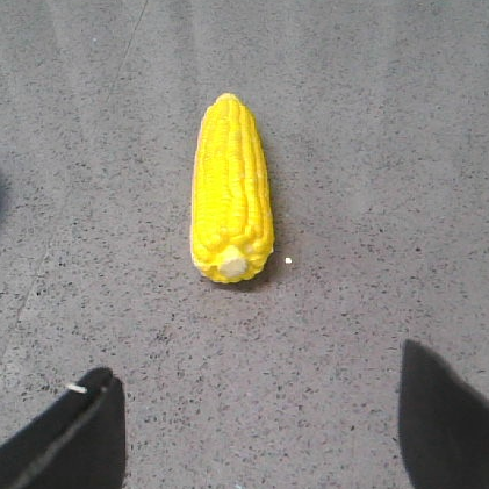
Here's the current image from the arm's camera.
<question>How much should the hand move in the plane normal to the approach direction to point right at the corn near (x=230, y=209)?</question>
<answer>left: 0.7 inches, down: 0.8 inches</answer>
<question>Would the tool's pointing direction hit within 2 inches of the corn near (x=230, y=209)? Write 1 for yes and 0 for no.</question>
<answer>1</answer>
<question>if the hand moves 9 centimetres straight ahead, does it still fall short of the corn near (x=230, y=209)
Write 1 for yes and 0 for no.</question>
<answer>1</answer>
